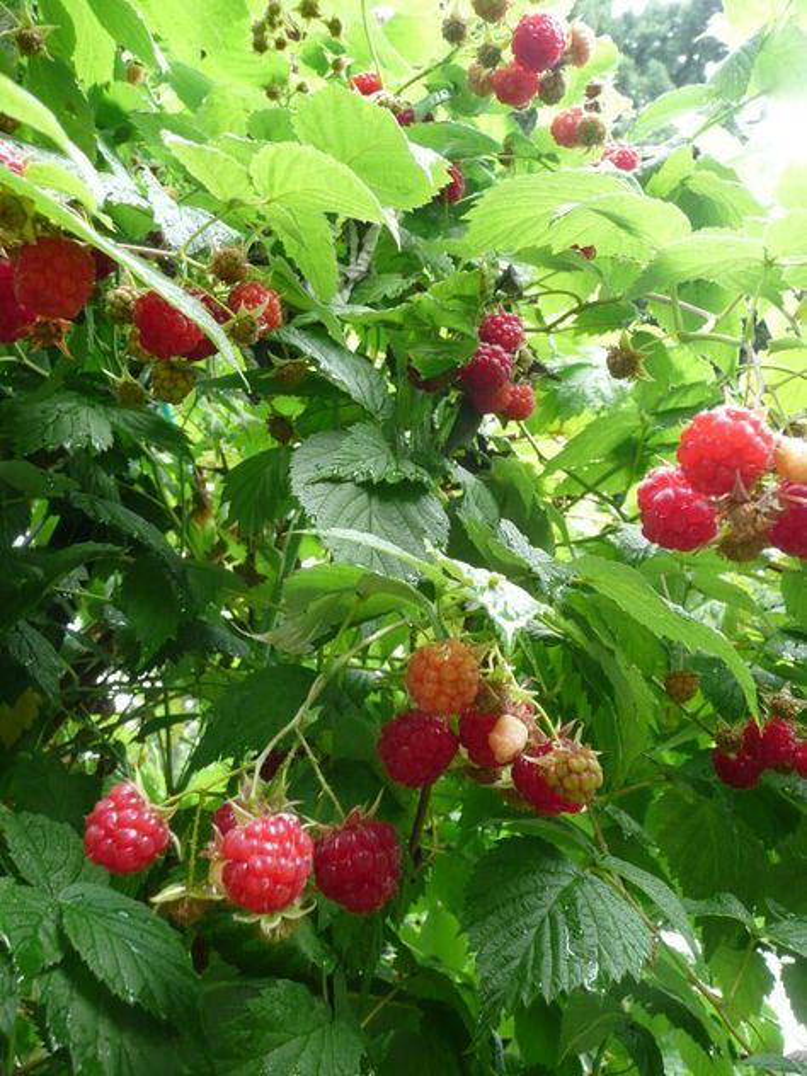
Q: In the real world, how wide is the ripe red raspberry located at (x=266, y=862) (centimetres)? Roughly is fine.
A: The true width of the ripe red raspberry located at (x=266, y=862) is 2 centimeters.
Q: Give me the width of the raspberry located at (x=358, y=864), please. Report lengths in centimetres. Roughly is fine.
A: The physical width of the raspberry located at (x=358, y=864) comes out to 2 centimeters.
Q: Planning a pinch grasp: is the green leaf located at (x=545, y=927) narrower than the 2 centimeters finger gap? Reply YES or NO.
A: NO
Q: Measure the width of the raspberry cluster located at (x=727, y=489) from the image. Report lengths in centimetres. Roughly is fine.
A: The real-world width of the raspberry cluster located at (x=727, y=489) is close to 4 centimeters.
